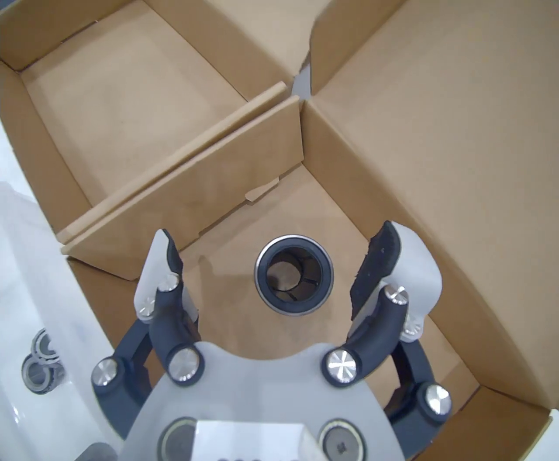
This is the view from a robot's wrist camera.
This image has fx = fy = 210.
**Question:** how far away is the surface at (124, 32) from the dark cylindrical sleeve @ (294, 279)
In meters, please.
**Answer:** 0.375 m

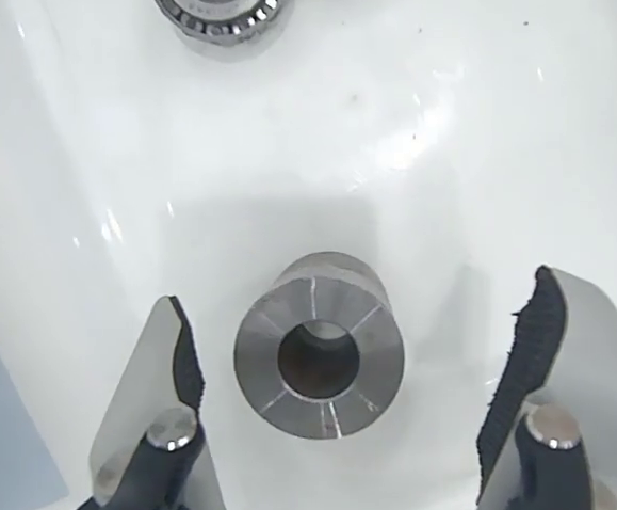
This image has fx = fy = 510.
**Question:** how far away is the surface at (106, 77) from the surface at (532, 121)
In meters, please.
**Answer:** 0.125 m

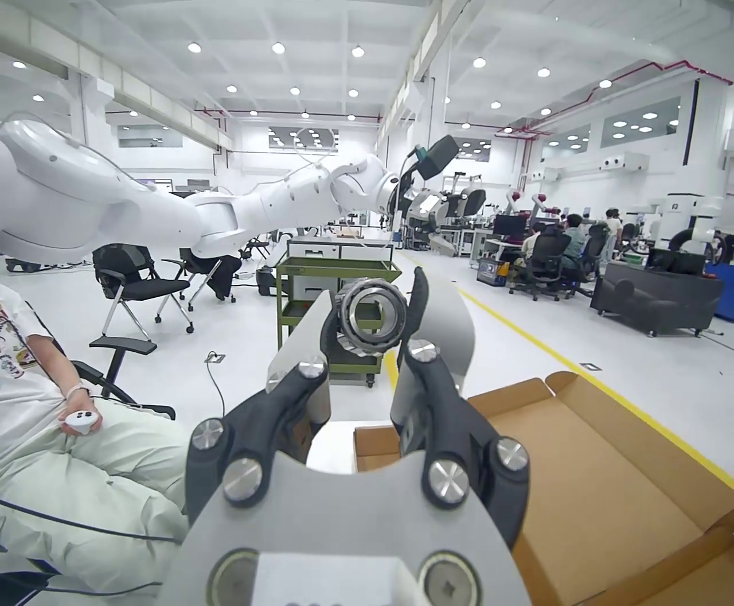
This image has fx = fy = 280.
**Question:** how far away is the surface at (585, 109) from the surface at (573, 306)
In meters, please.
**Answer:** 4.632 m

